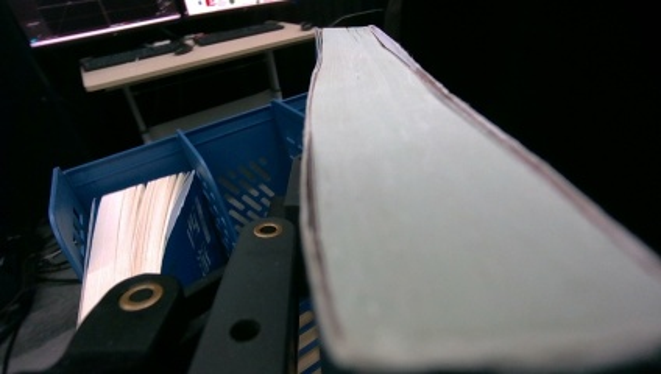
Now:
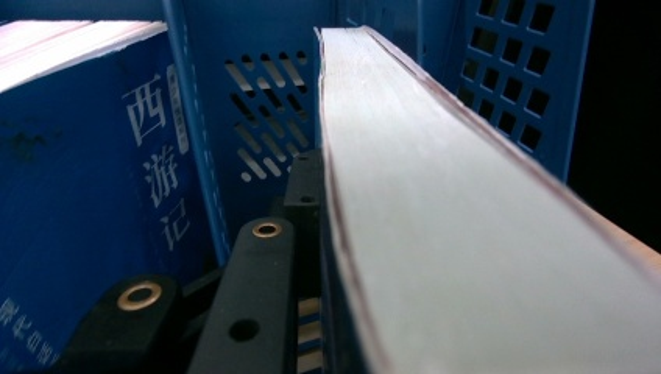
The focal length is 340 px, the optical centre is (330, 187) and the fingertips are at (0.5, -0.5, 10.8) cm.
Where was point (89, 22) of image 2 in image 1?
[141, 184]
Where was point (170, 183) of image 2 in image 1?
[207, 263]
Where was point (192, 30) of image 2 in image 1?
[205, 158]
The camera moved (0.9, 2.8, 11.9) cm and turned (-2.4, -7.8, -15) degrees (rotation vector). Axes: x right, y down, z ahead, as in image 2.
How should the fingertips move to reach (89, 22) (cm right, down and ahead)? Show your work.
Same point in image 1: (141, 184)
Lens distortion: small
Without the rotation = (141, 184) rotated by (2.4, 7.8, 15) degrees = (205, 130)
Parallax in x = 205 − 89 = 116 px
Pixels from centre = 205 − 330 = -125 px
Depth = (focal length × move right − pixels from centre × move ahead) / parallax = (340 × 0.9 − (-125) × 11.9) / 116 = (306 − (-1487.5)) / 116 = 1793.5 / 116 = 15.5 cm
Right of the camera = (x − centre x) × depth / focal length = (89 − 330) × 15.5 / 340 = -11.0 cm
Down from the camera = (y − centre y) × depth / focal length = (22 − 187) × 15.5 / 340 = -7.5 cm
From the fingertips = (right, down, depth) − fingertips = (-11.0, -7.5, 15.5) − (0.5, -0.5, 10.8) = (-11.5, -7.0, 4.7) cm
Is that point where the fingertips would close? no
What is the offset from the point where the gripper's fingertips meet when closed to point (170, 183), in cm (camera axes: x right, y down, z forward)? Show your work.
Same point in image 1: (207, 263)
Lens distortion: small
Without the rotation = (207, 263) rotated by (2.4, 7.8, 15) degrees = (245, 219)
Parallax in x = 245 − 170 = 75 px
Pixels from centre = 245 − 330 = -85 px
Depth = (focal length × move right − pixels from centre × move ahead) / parallax = (340 × 0.9 − (-85) × 11.9) / 75 = (306 − (-1011.5)) / 75 = 1317.5 / 75 = 17.6 cm
Right of the camera = (x − centre x) × depth / focal length = (170 − 330) × 17.6 / 340 = -8.3 cm
Down from the camera = (y − centre y) × depth / focal length = (183 − 187) × 17.6 / 340 = -0.2 cm
From the fingertips = (right, down, depth) − fingertips = (-8.3, -0.2, 17.6) − (0.5, -0.5, 10.8) = (-8.8, 0.3, 6.8) cm
Is that point where the fingertips would close? no
